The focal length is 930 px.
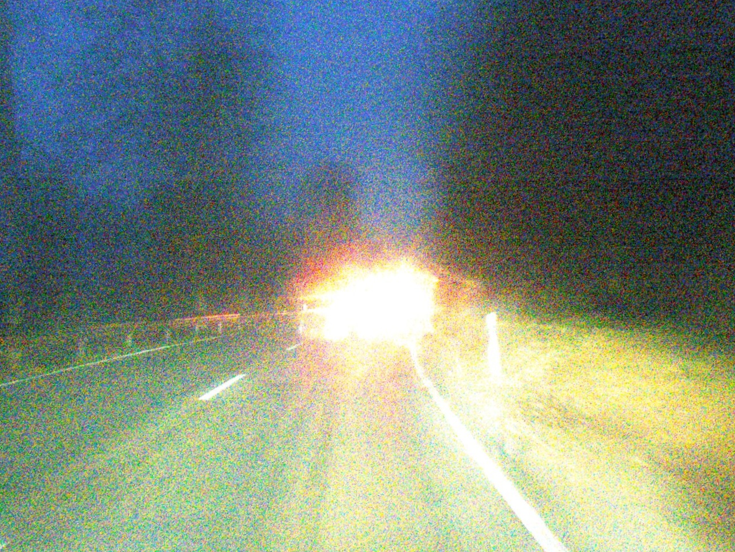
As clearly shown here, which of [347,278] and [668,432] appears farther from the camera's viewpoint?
[347,278]

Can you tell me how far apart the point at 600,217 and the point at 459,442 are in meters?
18.0

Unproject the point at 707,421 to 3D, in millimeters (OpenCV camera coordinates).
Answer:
(2982, 1220, 8150)

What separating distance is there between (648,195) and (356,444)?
16.2 m

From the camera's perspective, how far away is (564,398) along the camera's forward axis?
11.8 m

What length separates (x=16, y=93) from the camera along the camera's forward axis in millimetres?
24687

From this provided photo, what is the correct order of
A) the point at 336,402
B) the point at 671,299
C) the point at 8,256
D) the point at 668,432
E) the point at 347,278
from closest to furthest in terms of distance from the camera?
1. the point at 668,432
2. the point at 336,402
3. the point at 671,299
4. the point at 8,256
5. the point at 347,278

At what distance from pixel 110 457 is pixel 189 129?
38.8 meters

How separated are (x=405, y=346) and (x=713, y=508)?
25.2m

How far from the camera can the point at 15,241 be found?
24.6 meters

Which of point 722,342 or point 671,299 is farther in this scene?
point 671,299

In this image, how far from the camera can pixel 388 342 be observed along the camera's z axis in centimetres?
3121

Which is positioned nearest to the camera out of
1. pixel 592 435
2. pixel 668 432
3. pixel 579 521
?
pixel 579 521

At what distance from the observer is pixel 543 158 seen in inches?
1183

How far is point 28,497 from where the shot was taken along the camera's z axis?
684 cm

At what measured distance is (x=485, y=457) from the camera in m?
9.01

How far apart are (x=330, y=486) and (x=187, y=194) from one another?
3985 cm

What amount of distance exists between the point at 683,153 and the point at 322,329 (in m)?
15.1

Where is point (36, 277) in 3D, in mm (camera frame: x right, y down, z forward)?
(-8900, 34, 24797)

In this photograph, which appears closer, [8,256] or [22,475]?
[22,475]

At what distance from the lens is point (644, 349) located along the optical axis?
11.4 metres

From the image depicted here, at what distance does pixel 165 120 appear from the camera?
46002 millimetres

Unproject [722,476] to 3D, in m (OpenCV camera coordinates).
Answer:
(2.65, 1.43, 6.94)
